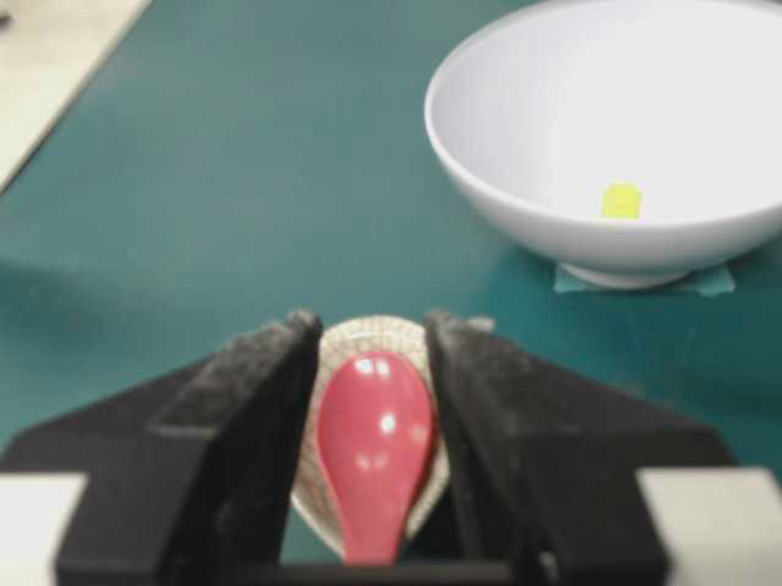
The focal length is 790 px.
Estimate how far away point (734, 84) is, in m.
0.33
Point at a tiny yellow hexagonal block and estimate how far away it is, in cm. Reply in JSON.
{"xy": [623, 195], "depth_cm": 30.0}
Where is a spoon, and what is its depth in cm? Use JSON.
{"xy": [375, 408], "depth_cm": 27.1}
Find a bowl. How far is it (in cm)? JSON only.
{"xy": [609, 128], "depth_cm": 35.7}
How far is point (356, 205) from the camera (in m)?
0.38
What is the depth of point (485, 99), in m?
0.34
